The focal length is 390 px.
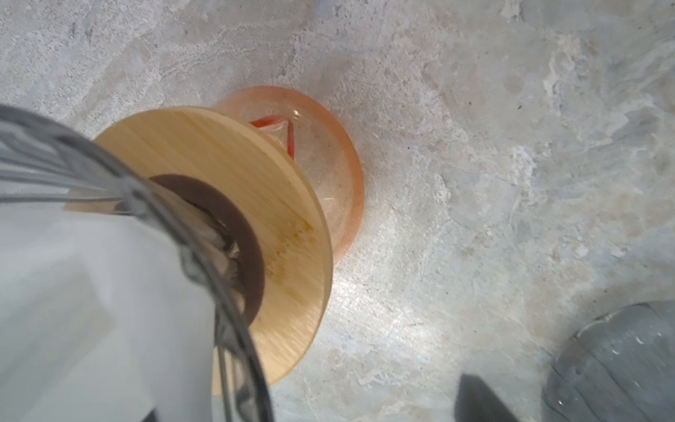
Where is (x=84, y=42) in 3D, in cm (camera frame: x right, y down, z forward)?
(-15.6, -9.8, 22.8)

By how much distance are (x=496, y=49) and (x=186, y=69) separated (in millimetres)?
168

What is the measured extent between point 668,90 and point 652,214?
5.5cm

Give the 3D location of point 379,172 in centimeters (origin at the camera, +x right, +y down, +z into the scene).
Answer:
(2.2, -2.0, 21.2)

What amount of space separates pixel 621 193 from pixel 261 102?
0.604ft

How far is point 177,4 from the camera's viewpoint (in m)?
0.209

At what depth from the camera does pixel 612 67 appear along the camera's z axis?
0.573 feet

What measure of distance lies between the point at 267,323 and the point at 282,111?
0.112 meters

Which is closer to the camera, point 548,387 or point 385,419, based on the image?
point 548,387

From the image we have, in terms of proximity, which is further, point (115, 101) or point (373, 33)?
point (115, 101)

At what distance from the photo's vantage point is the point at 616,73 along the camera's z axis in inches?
6.89

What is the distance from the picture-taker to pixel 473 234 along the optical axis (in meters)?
0.210

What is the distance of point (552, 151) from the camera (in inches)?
7.49

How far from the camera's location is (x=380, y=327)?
0.781ft

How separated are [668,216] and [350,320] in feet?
0.557

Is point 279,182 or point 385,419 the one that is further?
point 385,419

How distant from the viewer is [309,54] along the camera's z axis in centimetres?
20.1

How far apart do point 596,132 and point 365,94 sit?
11.2 cm

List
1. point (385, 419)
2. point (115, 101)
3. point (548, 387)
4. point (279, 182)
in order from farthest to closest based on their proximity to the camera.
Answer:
point (385, 419) > point (115, 101) > point (548, 387) > point (279, 182)

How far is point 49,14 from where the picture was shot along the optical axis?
0.746ft

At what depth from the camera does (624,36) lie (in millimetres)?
170

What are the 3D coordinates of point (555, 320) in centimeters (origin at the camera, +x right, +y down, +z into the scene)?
(11.5, 5.4, 21.4)

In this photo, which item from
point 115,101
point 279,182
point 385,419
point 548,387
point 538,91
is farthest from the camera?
point 385,419
